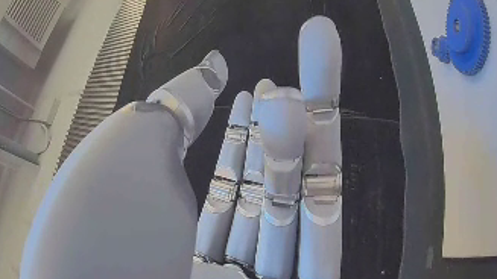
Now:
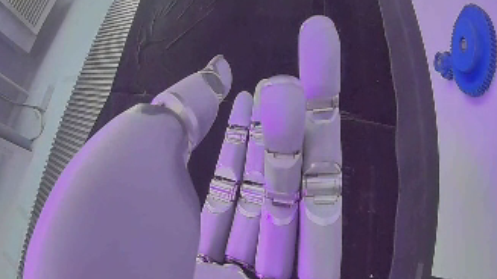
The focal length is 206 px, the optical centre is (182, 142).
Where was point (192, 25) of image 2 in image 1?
[194, 34]
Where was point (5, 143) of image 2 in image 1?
[12, 157]
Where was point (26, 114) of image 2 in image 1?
[32, 129]
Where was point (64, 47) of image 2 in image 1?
[69, 62]
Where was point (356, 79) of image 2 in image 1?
[358, 77]
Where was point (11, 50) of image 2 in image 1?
[16, 66]
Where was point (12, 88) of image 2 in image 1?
[18, 104]
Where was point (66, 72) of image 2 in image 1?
[71, 86]
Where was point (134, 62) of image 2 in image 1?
[138, 74]
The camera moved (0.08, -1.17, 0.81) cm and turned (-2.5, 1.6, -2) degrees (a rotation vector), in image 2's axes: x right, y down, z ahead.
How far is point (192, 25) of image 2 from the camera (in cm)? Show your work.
Same point in image 1: (194, 34)
Lens distortion: too large to triangulate
Estimated depth: about 108.1 cm
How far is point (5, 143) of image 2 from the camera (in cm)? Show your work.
Same point in image 1: (12, 157)
Lens distortion: too large to triangulate
Estimated depth: about 129.6 cm
